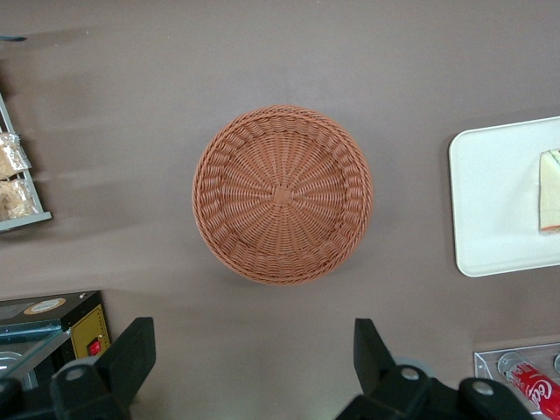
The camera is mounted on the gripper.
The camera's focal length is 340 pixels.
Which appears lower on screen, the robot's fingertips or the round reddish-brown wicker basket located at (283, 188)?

the robot's fingertips

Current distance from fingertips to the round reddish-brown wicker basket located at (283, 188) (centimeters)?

43.7

